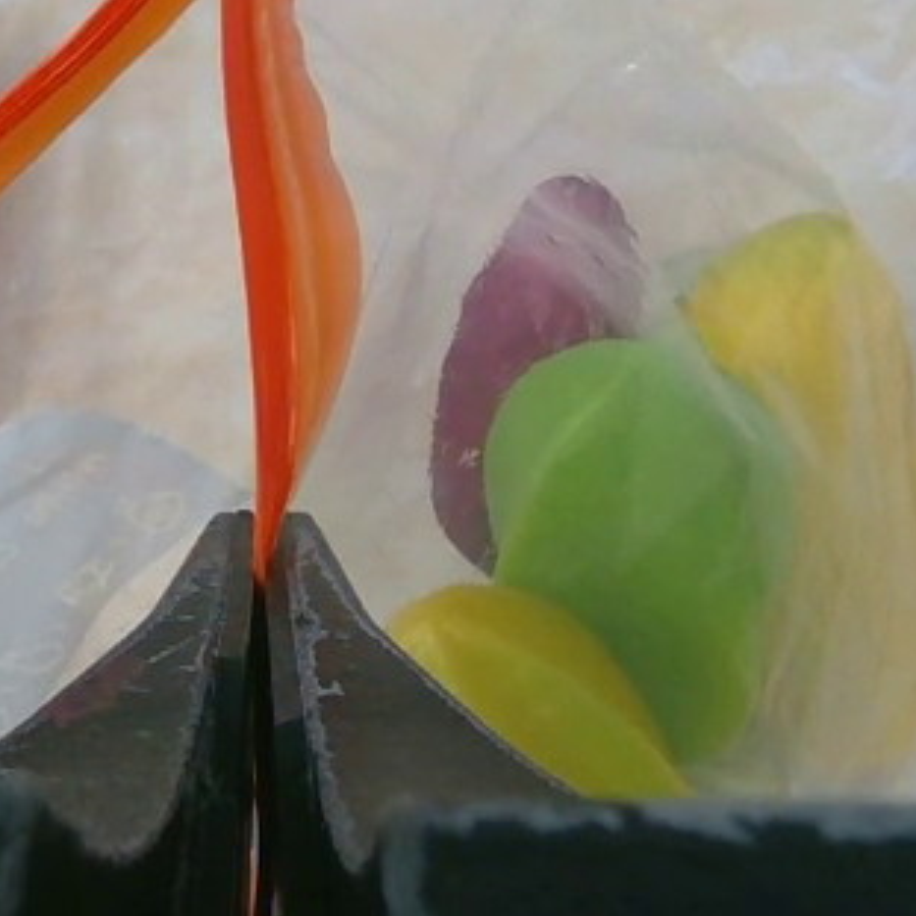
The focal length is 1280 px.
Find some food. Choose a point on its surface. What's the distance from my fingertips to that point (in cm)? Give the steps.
Where the fingertips would meet: pixel (264, 535), depth ≈ 14.9 cm
Food: pixel (640, 455), depth ≈ 22.4 cm
Forward = object depth - fingertip depth = 22.4 - 14.9 = 7.5 cm
Right of the fingertips ≈ 6.4 cm
Down from the fingertips ≈ -0.4 cm
Total distance = √(forward² + right² + down²) = √(7.5² + 6.4² + (-0.4)²) = 9.9 cm
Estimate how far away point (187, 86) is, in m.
0.522
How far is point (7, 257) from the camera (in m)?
0.529
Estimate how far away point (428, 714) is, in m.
0.087
